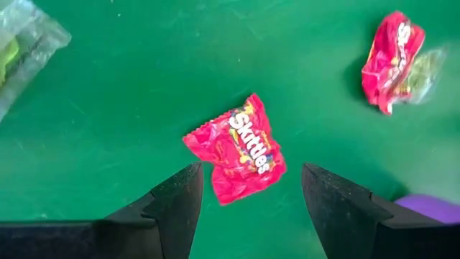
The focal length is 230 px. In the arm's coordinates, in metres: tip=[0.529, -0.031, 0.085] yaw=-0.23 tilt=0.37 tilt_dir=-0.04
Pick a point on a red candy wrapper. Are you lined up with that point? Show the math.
Red candy wrapper: at (232, 142)
Going straight down, the gripper lands at: (211, 133)
Error right in the image ≈ 0.015 m
Error up in the image ≈ -0.009 m
Image right, in the arm's axes = (cos(yaw), sin(yaw)) = (cos(-0.23), sin(-0.23)) = (0.974, -0.228)
Image up, in the arm's axes = (-sin(yaw), cos(yaw)) = (0.228, 0.974)
Move = error right × image right + error up × image up = 0.015 × (0.974, -0.228) + (-0.009) × (0.228, 0.974) = (0.013, -0.012) m
Goal = tip + move = (0.529, -0.031) + (0.013, -0.012) = (0.542, -0.043) m
Length of the move = √(0.013² + (-0.012)²) = 0.018 m
Lined up (within 0.02 m)? 0.018 < 0.02, so yes
